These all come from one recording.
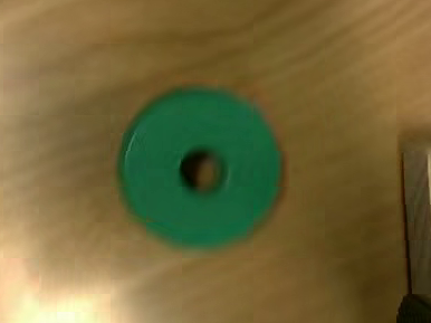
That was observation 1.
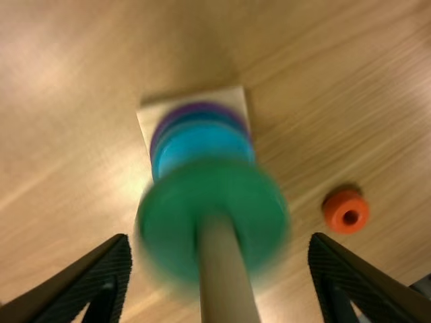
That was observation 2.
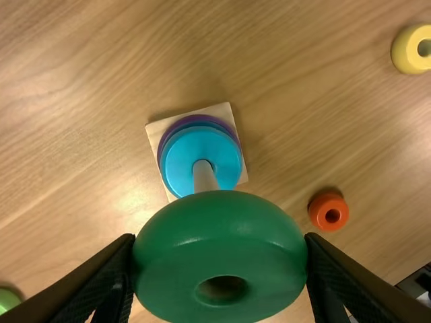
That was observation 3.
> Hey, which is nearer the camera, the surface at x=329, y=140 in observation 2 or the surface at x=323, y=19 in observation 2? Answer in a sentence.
Of the surface at x=329, y=140 in observation 2 and the surface at x=323, y=19 in observation 2, the camera is closer to the surface at x=323, y=19 in observation 2.
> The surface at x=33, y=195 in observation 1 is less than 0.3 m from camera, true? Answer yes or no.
yes
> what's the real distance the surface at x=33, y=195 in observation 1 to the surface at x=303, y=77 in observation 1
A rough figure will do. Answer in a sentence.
The direct distance between the surface at x=33, y=195 in observation 1 and the surface at x=303, y=77 in observation 1 works out to 0.11 m.
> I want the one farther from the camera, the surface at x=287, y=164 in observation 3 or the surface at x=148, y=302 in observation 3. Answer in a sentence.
Of the surface at x=287, y=164 in observation 3 and the surface at x=148, y=302 in observation 3, the camera is farther from the surface at x=287, y=164 in observation 3.
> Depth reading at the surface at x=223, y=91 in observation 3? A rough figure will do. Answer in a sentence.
In camera coordinates, the surface at x=223, y=91 in observation 3 has a depth of 0.27 m.
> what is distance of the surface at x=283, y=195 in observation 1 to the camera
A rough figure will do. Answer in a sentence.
The distance from the camera to the surface at x=283, y=195 in observation 1 is 0.17 m.
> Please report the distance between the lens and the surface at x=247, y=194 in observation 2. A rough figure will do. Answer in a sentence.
The surface at x=247, y=194 in observation 2 has a depth from the camera of 0.11 m.
